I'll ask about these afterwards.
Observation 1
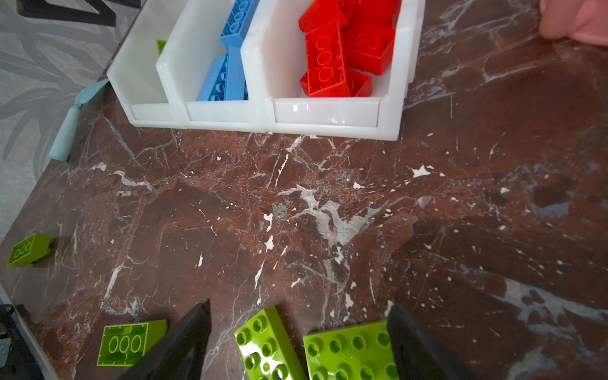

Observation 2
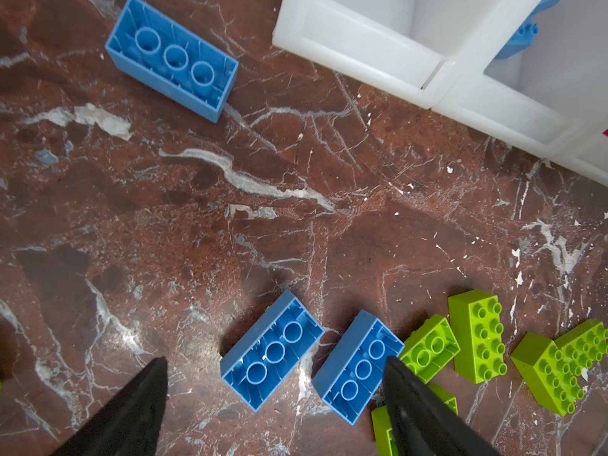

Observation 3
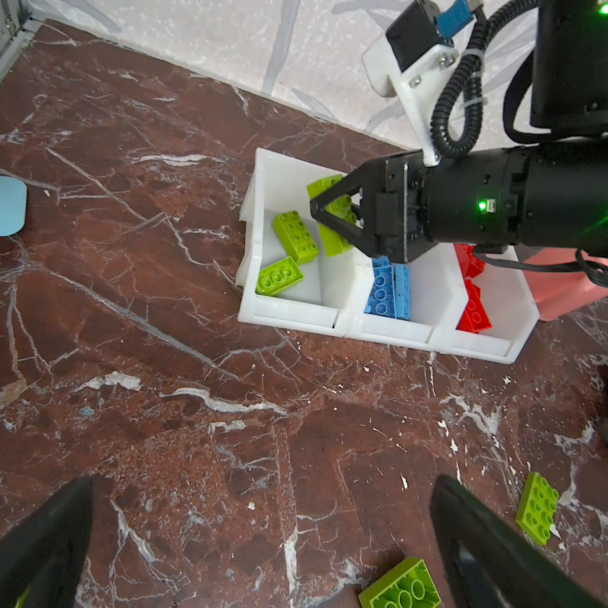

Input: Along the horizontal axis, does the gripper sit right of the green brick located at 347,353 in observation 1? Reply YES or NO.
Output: NO
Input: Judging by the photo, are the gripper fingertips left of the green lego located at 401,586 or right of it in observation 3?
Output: left
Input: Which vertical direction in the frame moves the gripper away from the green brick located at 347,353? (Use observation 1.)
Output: up
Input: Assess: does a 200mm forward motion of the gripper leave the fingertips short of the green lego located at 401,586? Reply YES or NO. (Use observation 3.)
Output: NO
